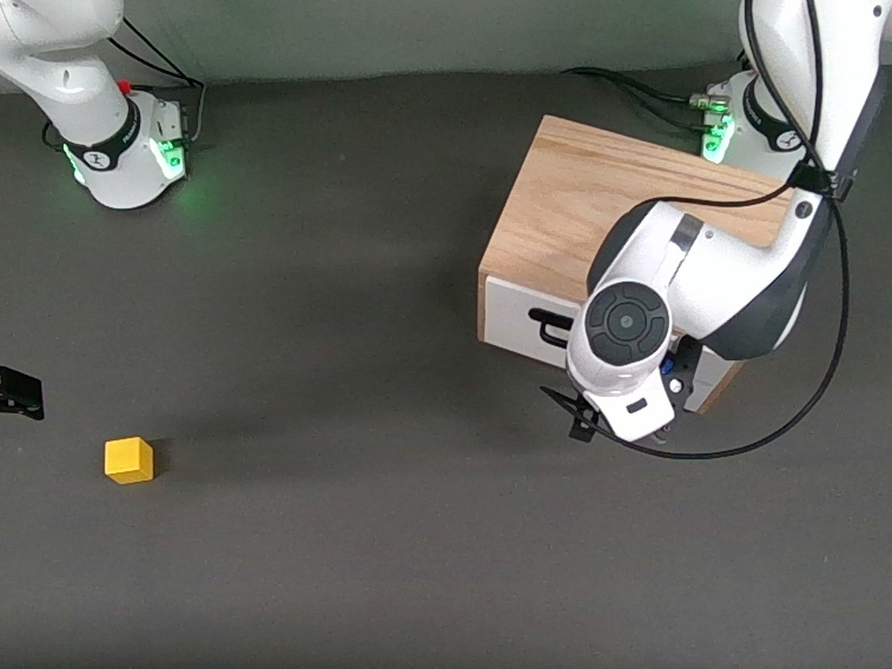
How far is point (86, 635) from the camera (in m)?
1.02
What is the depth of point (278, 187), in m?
1.27
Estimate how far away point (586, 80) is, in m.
1.32
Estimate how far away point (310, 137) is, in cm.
129.6
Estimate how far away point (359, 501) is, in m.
1.08
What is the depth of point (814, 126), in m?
0.61
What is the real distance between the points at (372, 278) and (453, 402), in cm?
24.4
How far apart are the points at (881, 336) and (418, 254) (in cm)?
69.9
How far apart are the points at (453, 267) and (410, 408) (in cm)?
24.2
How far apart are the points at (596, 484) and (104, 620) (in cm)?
69.5
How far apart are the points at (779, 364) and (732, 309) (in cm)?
53.2
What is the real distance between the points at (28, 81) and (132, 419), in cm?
47.1
